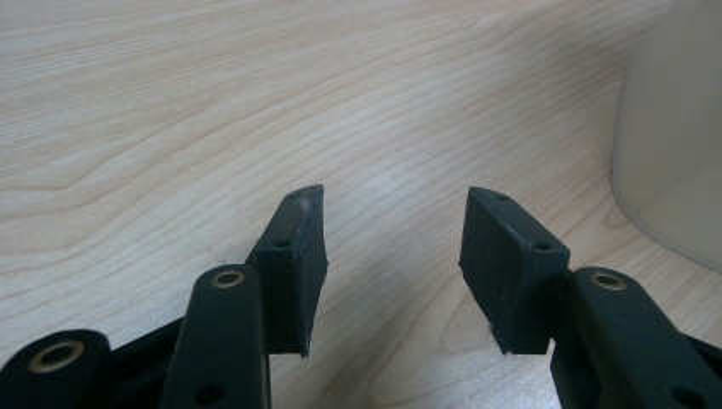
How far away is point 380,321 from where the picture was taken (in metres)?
0.120

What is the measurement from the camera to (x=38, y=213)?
0.414 feet

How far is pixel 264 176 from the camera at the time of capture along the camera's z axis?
14.4cm

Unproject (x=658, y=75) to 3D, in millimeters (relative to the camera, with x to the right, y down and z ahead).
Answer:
(134, -58, 166)

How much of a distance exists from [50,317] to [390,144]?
13.1cm

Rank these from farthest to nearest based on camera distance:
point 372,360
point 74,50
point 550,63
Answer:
point 550,63, point 74,50, point 372,360

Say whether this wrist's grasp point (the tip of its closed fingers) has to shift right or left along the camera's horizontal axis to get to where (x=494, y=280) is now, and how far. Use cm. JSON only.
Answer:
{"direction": "right", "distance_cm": 2.2}

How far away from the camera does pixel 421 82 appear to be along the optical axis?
18.2 centimetres

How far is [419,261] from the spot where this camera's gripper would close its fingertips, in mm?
25

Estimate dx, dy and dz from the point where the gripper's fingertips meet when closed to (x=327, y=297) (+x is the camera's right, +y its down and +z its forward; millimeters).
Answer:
(-21, 23, 8)

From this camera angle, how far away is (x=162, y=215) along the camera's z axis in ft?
0.429

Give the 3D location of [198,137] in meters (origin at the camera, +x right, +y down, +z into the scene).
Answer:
(-0.066, -0.028, 0.150)

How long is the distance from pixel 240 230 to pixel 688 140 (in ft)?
0.524

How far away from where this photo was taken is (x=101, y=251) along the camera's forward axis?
0.122 metres

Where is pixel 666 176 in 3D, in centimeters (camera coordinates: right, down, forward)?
(11.3, -1.1, 13.5)

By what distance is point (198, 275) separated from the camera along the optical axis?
0.397ft

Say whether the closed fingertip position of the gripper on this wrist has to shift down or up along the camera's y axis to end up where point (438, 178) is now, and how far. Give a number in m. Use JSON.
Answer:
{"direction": "up", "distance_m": 0.018}

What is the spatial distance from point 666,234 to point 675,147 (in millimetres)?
34

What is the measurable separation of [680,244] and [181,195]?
19.0 centimetres

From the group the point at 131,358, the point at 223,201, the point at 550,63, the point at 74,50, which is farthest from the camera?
the point at 550,63

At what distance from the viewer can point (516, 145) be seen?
0.166 m

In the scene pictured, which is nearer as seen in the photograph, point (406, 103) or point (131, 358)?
point (131, 358)

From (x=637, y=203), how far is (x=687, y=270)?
0.099 ft

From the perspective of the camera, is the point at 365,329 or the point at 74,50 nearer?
the point at 365,329

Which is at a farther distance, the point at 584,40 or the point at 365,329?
the point at 584,40

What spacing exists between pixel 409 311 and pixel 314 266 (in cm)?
4.8

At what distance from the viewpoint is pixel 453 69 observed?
19.0cm
